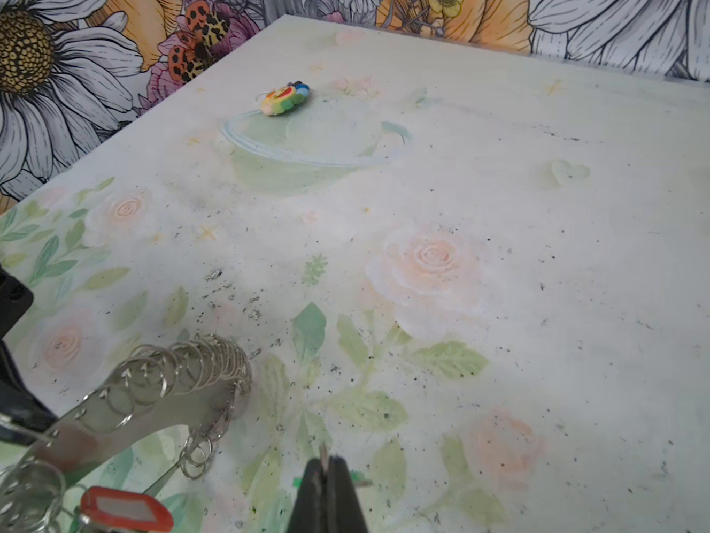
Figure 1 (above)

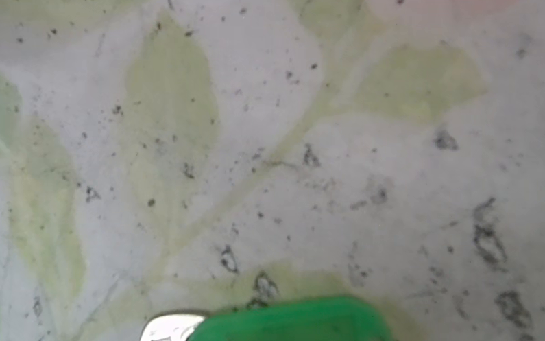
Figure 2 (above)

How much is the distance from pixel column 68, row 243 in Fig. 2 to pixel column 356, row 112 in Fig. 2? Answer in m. The actual distance between pixel column 68, row 243 in Fig. 2 and pixel column 356, row 112 in Fig. 2 is close to 0.079 m.
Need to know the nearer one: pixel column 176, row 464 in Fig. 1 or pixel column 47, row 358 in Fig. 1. For pixel column 176, row 464 in Fig. 1 versus pixel column 47, row 358 in Fig. 1, closer to the camera is pixel column 176, row 464 in Fig. 1.
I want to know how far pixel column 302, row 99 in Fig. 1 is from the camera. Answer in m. Relative to the camera, pixel column 302, row 99 in Fig. 1 sits at a depth of 0.491 m.
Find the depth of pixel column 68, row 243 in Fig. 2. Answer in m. The z-distance from the camera to pixel column 68, row 243 in Fig. 2 is 0.115 m.
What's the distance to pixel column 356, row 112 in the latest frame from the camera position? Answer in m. The distance from the camera to pixel column 356, row 112 in the latest frame is 0.110 m.
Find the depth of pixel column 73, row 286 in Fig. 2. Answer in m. Measured from the camera, pixel column 73, row 286 in Fig. 2 is 0.116 m away.
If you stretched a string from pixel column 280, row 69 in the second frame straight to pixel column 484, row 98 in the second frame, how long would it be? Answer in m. The direct distance between pixel column 280, row 69 in the second frame and pixel column 484, row 98 in the second frame works out to 0.045 m.
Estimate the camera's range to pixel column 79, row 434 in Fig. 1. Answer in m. Along the camera's viewing axis, pixel column 79, row 434 in Fig. 1 is 0.122 m out.
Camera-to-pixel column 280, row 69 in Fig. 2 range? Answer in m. The distance from the camera to pixel column 280, row 69 in Fig. 2 comes out to 0.111 m.
